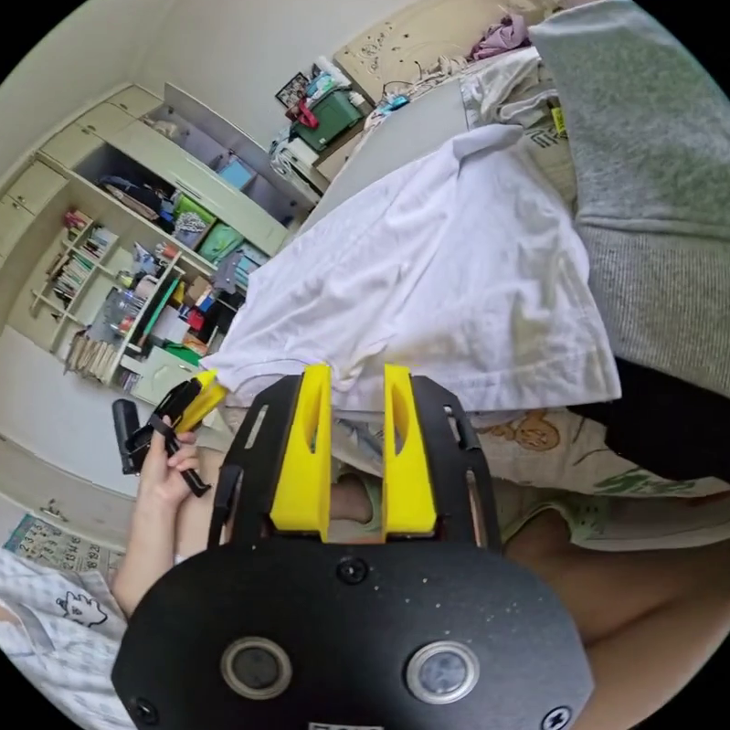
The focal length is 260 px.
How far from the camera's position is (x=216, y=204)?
2044 millimetres

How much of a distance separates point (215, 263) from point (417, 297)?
2683 millimetres

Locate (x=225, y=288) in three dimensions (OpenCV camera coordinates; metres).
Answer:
(-1.026, -0.572, 1.683)

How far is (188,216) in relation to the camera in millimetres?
1896

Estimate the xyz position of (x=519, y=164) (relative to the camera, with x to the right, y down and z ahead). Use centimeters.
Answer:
(17.8, -22.7, 21.1)

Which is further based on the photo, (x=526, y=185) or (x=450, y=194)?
(x=450, y=194)

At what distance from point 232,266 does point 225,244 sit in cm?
79.5

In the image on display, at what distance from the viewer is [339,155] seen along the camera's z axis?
5.505 ft

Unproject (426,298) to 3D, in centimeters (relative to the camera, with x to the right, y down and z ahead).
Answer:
(5.3, -5.7, 21.5)

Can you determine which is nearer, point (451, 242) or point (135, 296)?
point (451, 242)

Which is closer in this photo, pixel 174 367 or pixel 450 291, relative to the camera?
pixel 450 291

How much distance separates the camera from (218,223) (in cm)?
213.5

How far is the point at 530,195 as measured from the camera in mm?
182

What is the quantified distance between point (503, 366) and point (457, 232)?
5.89 inches

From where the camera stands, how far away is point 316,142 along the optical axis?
5.814 ft

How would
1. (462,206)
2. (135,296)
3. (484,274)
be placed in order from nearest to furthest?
(484,274), (462,206), (135,296)

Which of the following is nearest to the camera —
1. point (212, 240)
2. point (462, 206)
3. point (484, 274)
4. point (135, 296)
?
point (484, 274)

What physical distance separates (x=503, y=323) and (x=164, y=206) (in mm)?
2943

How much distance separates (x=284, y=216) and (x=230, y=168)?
2.991ft

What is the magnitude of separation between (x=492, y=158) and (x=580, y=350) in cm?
29.5

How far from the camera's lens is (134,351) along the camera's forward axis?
5.333 ft

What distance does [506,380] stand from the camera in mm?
153

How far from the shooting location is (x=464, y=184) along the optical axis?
258 mm
